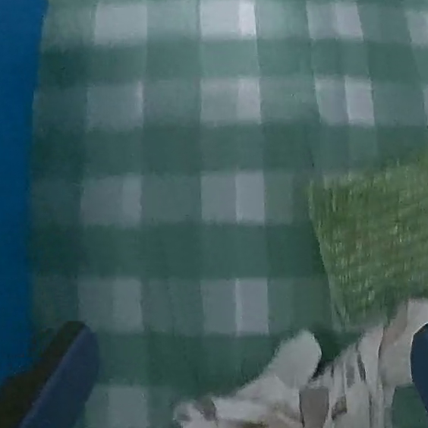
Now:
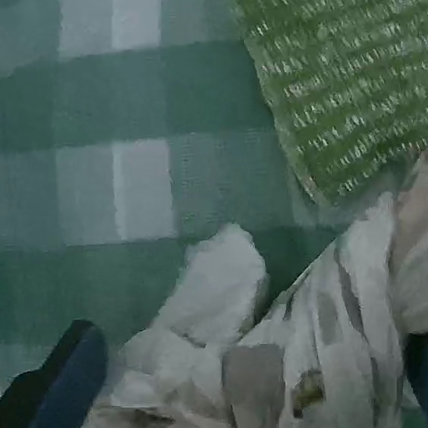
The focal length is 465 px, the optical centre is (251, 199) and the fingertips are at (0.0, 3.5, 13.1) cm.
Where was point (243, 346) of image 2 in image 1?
[310, 387]
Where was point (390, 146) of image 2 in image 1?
[388, 293]
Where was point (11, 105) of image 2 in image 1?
[168, 245]
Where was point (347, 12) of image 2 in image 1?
[372, 216]
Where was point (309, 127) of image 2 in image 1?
[346, 282]
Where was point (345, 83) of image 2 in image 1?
[367, 258]
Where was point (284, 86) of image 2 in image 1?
[335, 259]
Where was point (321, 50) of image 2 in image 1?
[356, 239]
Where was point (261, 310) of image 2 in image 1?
[318, 372]
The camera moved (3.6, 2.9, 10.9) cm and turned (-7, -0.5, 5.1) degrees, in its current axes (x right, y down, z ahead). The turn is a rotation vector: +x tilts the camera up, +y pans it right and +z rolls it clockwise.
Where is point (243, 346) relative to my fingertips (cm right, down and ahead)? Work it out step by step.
Match in image 1: (310, 387)
Lens distortion: too large to triangulate
Depth by eye ≈ 9.4 cm
Right of the camera = (x - centre x) · depth / focal length = (243 - 251) · 9.4 / 465 = -0.2 cm
Down from the camera = (y - centre y) · depth / focal length = (346 - 199) · 9.4 / 465 = 3.0 cm
From the fingertips = (right, down, depth) - fingertips = (-0.2, 3.0, 9.4) - (0.0, 3.5, 13.1) = (-0.2, -0.5, -3.7) cm
Is that point where the fingertips would close? maybe
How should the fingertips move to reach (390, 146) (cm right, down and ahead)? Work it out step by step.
Match in image 1: (388, 293)
Lens distortion: too large to triangulate
Depth by eye ≈ 12.3 cm
Right of the camera ≈ 3.8 cm
Down from the camera ≈ -1.5 cm
From the fingertips = (right, down, depth) - fingertips = (3.8, -1.5, 12.3) - (0.0, 3.5, 13.1) = (3.8, -5.0, -0.8) cm
Is that point where the fingertips would close? no
